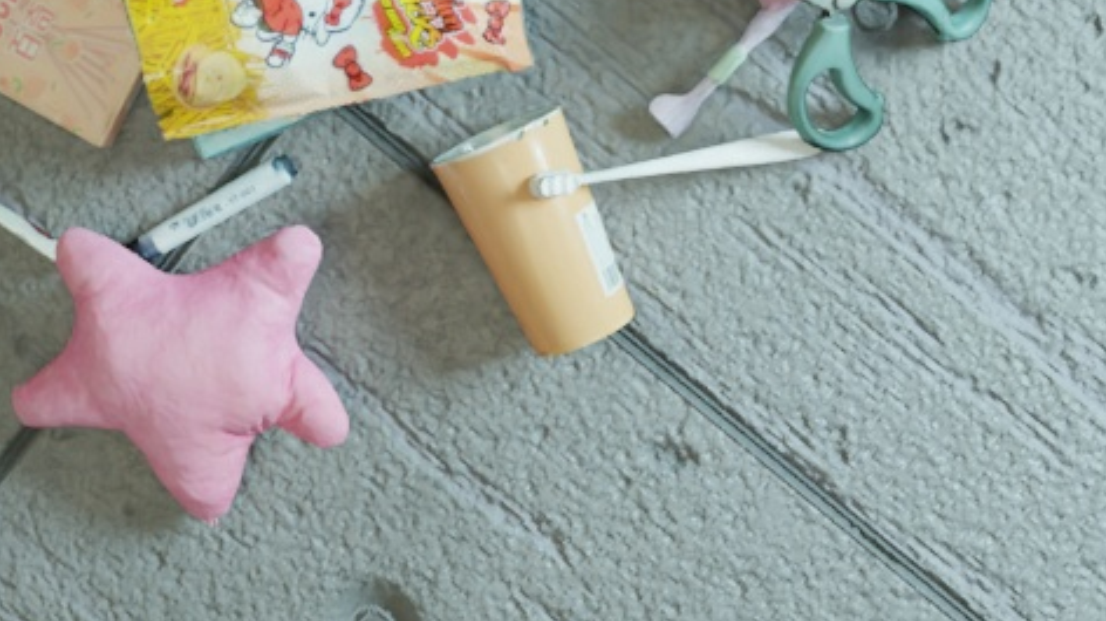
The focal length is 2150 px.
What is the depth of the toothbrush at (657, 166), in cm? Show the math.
Edges: (530, 189), (807, 142)
Actual size parallel to the image plane: about 15.1 cm
Apparent size = sqrt((807 - 530)^2 + (189 - 142)^2) = 281 px
Distance = focal length * actual size / apparent size = 2150 * 15.1 / 281 = 115.5 cm
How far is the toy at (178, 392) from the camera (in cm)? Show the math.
Edges: (11, 402), (344, 404)
Actual size parallel to the image plane: about 18.7 cm
Apparent size = sqrt((344 - 11)^2 + (404 - 402)^2) = 333 px
Distance = focal length * actual size / apparent size = 2150 * 18.7 / 333 = 120.7 cm
